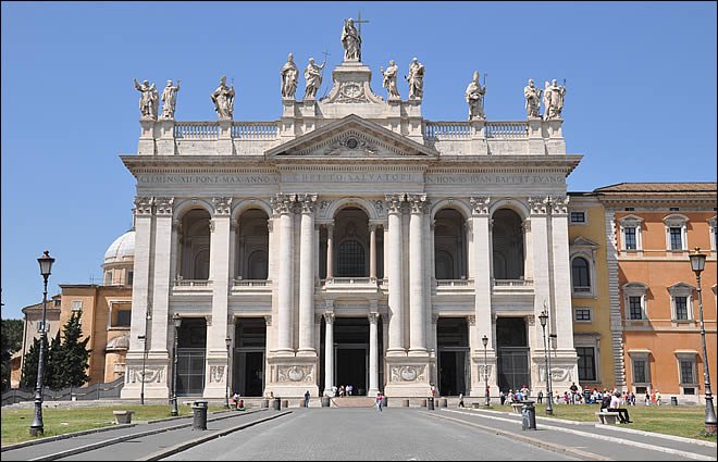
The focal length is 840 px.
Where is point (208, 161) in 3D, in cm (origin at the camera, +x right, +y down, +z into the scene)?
(-1102, -509, 6159)

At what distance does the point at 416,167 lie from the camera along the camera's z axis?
201 feet

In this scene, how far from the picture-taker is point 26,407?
4956cm

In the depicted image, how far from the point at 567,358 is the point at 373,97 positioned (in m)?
23.8

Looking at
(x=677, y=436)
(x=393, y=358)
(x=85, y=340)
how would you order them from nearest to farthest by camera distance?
(x=677, y=436)
(x=393, y=358)
(x=85, y=340)

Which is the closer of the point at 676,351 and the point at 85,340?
the point at 676,351

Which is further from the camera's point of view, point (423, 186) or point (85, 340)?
point (85, 340)

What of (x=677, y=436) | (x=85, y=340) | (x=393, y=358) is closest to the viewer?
(x=677, y=436)

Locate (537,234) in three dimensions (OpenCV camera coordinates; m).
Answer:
(13.01, 0.24, 61.25)

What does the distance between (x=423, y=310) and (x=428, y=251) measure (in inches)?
172

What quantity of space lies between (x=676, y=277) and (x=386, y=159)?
23507 mm

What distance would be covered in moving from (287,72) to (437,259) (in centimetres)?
1910

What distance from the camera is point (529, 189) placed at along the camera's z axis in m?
61.9

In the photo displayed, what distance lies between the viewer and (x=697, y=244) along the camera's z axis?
63844 millimetres

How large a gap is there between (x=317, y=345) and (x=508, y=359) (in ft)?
45.6

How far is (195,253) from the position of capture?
6725cm

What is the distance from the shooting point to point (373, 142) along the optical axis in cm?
6125

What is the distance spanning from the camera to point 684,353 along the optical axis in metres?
61.3

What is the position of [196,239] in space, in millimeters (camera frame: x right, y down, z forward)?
(-13007, 696, 67375)

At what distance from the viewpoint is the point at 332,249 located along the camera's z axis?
60.7m

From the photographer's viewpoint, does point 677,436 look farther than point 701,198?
No

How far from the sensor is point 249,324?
63.4 metres

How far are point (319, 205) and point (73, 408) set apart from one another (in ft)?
71.7
